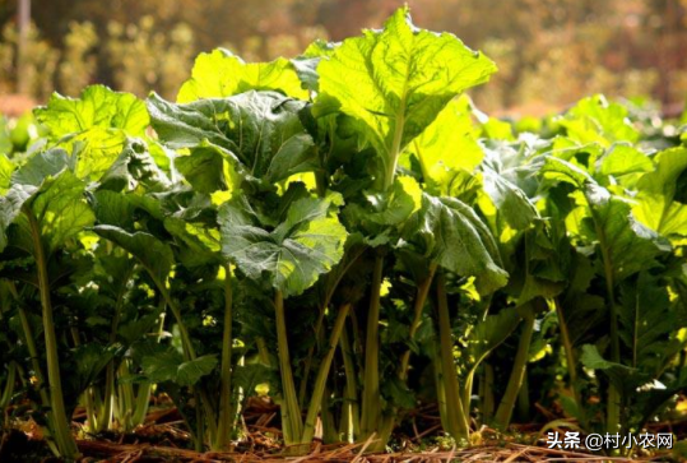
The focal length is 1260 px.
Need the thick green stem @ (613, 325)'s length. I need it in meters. It's 0.241 m long.
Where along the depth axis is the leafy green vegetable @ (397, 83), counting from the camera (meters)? Around 1.184 m.
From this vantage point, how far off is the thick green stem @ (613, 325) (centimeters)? I'd say 132.1 cm.
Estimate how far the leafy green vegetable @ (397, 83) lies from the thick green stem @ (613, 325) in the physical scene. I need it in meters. About 0.361 m.
